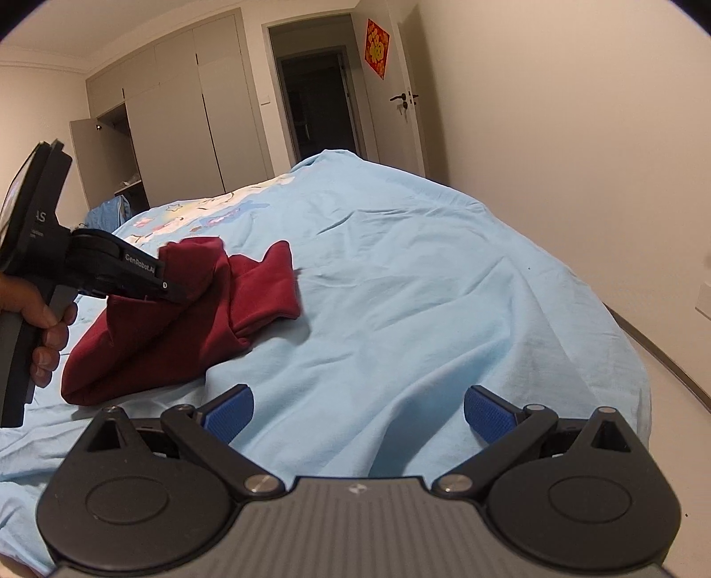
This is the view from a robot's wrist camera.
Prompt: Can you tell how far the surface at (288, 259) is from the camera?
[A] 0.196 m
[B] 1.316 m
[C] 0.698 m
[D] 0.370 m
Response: [D]

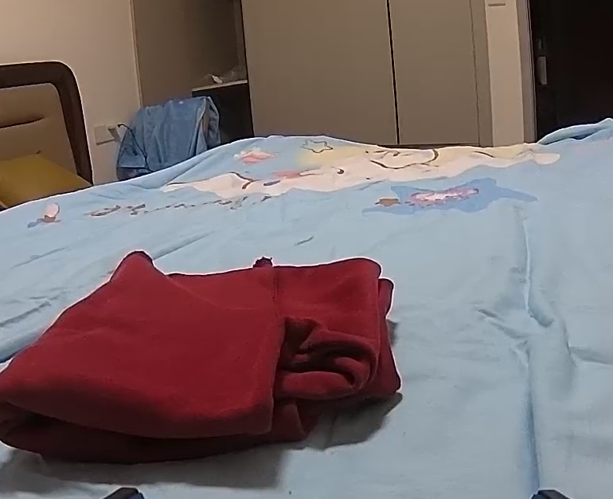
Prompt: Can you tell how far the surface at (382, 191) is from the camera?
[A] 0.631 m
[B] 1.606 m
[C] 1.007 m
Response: [C]

